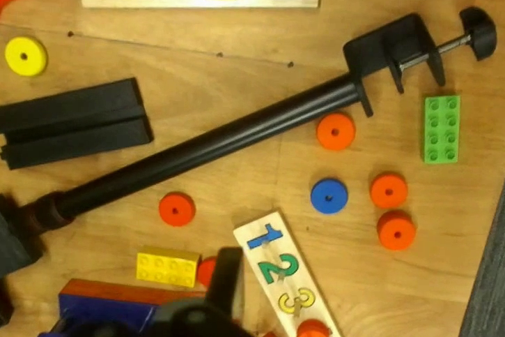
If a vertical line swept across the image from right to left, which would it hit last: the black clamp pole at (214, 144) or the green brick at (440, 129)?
the black clamp pole
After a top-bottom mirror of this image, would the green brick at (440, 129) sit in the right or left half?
right
